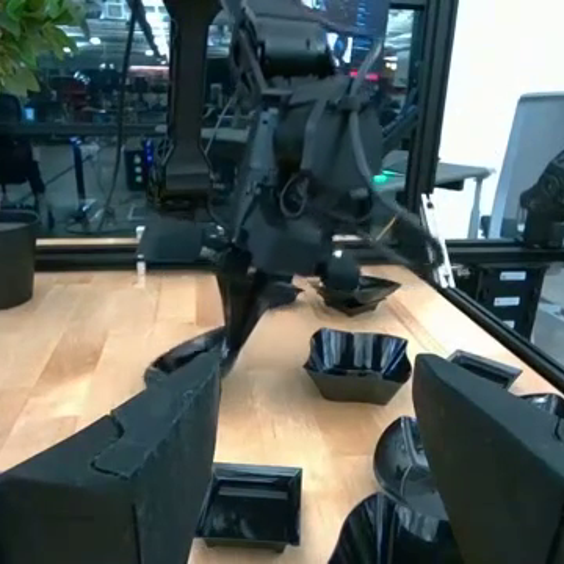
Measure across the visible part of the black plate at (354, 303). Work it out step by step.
Physical span: about 9.0 cm
Opposite edges: (324, 301), (397, 289)
Span in pixels = sqrt((397 - 324)^2 + (301 - 289)^2) = 74 px
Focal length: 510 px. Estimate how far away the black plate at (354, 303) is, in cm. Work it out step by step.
Depth = focal length * physical span / span in pixels = 510 * 9.0 / 74 = 62.0 cm
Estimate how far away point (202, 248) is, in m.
0.42
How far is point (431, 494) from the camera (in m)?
0.33
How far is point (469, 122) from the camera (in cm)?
256.6
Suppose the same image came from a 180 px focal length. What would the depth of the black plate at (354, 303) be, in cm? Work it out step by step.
Depth = focal length * physical span / span in pixels = 180 * 9.0 / 74 = 21.9 cm
